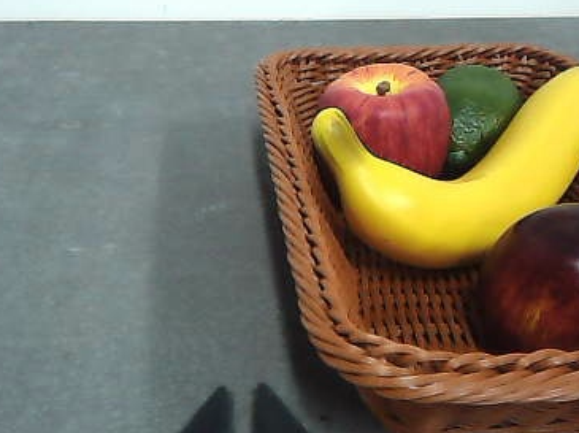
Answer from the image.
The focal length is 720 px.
depth separation point x=13, y=318 to point x=238, y=238: 64 mm
lens-to-point x=414, y=205 distance: 308 mm
point x=202, y=227 distance from point x=291, y=390: 127 mm
point x=202, y=227 z distance from camera: 384 mm
point x=238, y=238 distance from point x=30, y=183: 135 mm
distance from camera to point x=291, y=390: 284 mm
Euclidean point x=13, y=318–point x=414, y=205: 182 mm
camera-to-point x=132, y=238 distance: 371 mm
